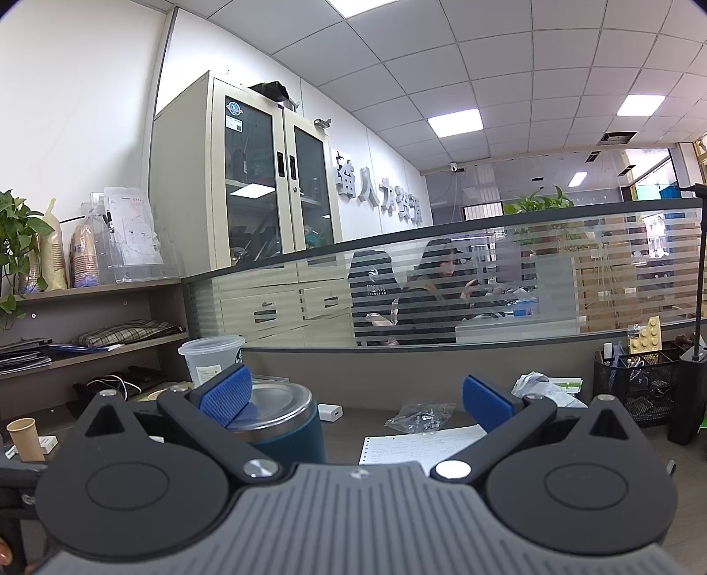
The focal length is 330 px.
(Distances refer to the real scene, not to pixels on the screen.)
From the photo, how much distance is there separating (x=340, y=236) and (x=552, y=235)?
119.3cm

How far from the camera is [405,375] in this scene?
59.3cm

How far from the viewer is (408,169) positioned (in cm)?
415.8

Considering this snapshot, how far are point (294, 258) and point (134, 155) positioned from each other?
0.95 metres

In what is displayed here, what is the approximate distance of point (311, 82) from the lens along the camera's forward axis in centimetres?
218.3

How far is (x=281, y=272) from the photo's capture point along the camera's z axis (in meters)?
0.73

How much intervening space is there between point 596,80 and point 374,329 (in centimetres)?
318.2

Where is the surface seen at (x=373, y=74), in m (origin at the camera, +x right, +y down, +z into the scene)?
(0.122, -1.727, 2.154)

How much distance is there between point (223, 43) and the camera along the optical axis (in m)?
1.39

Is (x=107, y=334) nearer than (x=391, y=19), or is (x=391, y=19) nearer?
(x=107, y=334)

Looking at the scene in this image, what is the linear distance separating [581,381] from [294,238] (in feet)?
3.49

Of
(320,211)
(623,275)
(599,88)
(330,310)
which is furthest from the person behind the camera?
(599,88)

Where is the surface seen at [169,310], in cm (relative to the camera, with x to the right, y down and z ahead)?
(-61.8, 5.2, 95.9)

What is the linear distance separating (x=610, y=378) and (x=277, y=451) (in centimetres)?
47.5

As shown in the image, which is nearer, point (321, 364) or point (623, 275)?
point (623, 275)

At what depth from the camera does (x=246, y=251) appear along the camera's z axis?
1.02 metres

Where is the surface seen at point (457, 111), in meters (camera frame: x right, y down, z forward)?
(1.005, -1.845, 2.828)

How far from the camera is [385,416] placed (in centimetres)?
58.9

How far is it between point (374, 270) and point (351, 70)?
2219 millimetres

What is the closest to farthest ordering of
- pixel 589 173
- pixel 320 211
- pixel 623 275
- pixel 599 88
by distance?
pixel 623 275
pixel 320 211
pixel 599 88
pixel 589 173

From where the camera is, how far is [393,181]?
11.602 feet

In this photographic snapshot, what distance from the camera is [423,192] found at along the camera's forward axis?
4.63m
